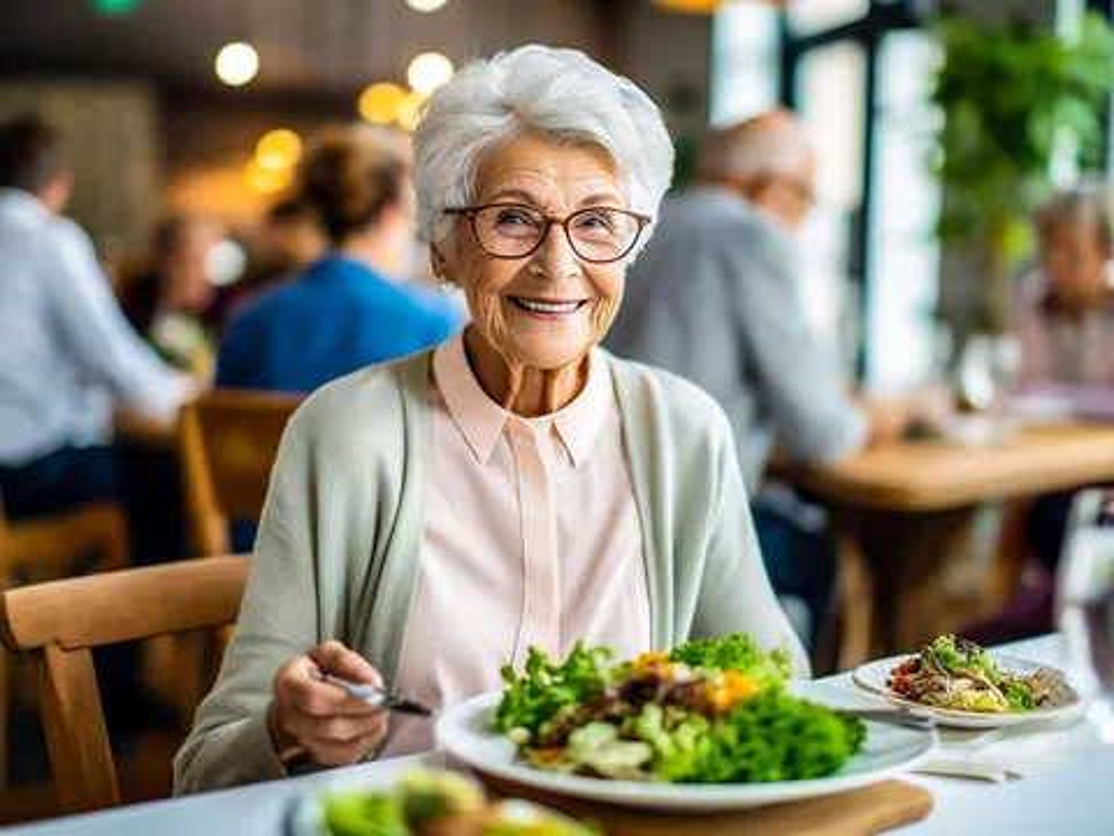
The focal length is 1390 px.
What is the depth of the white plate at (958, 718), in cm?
106.5
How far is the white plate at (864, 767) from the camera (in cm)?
85.7
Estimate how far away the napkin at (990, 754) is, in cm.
103.2
